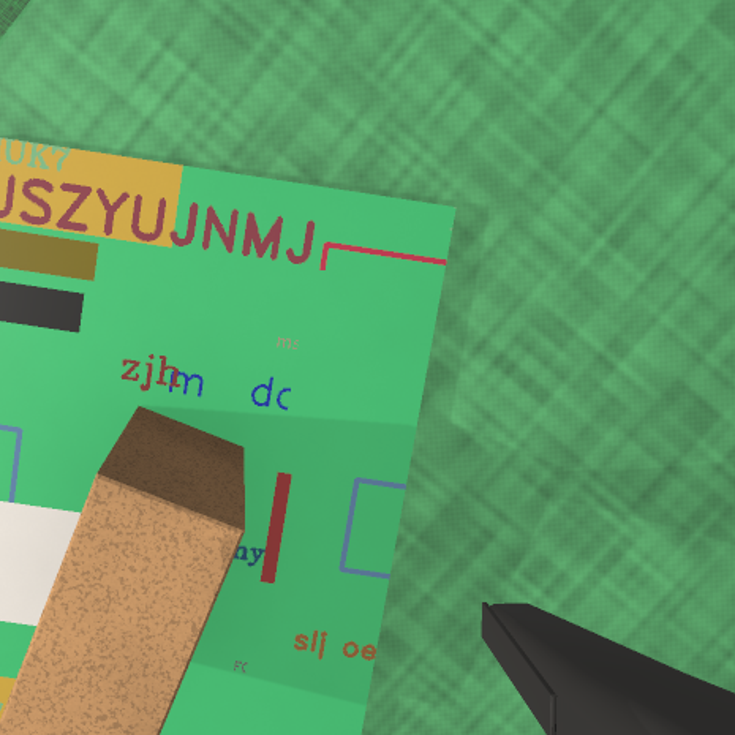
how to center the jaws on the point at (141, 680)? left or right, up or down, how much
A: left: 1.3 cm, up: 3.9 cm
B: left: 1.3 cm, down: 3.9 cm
B

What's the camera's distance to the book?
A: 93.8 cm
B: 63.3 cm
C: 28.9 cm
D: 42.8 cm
C

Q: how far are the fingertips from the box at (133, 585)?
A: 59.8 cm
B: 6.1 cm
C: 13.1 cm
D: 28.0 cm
B

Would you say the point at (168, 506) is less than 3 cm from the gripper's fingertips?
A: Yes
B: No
B

